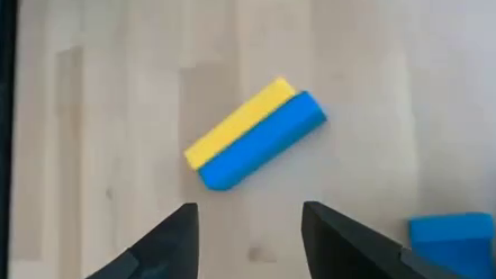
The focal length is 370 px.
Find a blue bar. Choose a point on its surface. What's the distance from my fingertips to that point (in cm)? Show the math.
Where the fingertips would meet: pixel (246, 225), depth ≈ 10.9 cm
Blue bar: pixel (261, 143), depth ≈ 19.6 cm
Ahead = object depth − fingertip depth = 19.6 − 10.9 = 8.7 cm
Right of the fingertips ≈ 1.7 cm
Down from the fingertips ≈ -2.9 cm
Total distance = √(ahead² + right² + down²) = √(8.7² + 1.7² + (-2.9)²) = 9.3 cm
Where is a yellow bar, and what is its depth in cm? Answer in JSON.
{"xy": [235, 124], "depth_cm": 20.5}
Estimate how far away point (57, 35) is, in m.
0.323
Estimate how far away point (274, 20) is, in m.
0.226
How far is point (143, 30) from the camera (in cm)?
27.7
